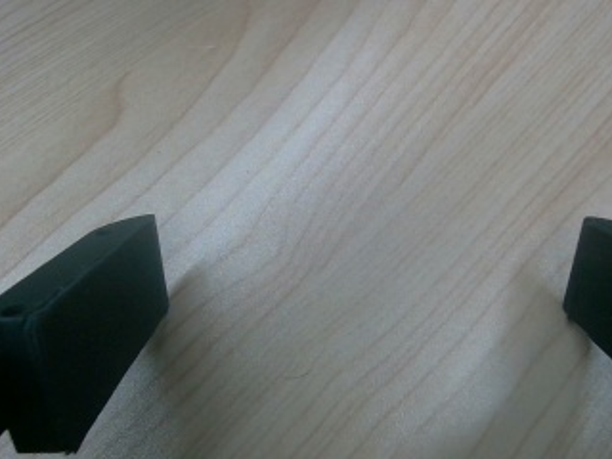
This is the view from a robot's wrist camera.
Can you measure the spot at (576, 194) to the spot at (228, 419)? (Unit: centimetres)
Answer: About 9.8 cm apart.
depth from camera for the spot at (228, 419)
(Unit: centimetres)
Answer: Approximately 8.3 cm.
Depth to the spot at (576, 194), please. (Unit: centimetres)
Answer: The depth is 10.1 cm.
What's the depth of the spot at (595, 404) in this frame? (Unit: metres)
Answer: I'd estimate 0.080 m.
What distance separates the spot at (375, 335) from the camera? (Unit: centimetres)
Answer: 8.9 cm, roughly.
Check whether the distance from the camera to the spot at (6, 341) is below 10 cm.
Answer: yes
